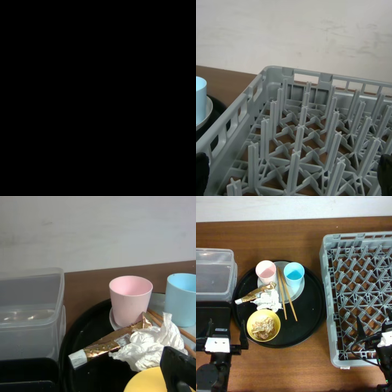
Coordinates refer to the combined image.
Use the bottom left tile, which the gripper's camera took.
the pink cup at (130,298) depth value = 0.30 m
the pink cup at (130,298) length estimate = 0.10 m
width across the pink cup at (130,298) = 0.07 m
